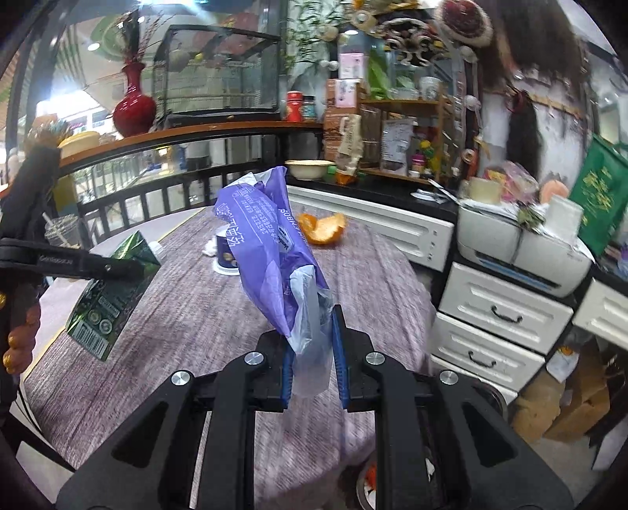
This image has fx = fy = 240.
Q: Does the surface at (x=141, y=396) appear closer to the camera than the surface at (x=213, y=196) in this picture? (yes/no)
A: Yes
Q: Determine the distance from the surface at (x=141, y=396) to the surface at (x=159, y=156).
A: Approximately 1451 millimetres
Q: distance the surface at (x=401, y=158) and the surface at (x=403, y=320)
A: Approximately 725 millimetres
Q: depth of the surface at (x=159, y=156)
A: Approximately 1150 millimetres
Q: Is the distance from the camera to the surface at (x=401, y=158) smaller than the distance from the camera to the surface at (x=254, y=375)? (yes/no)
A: No
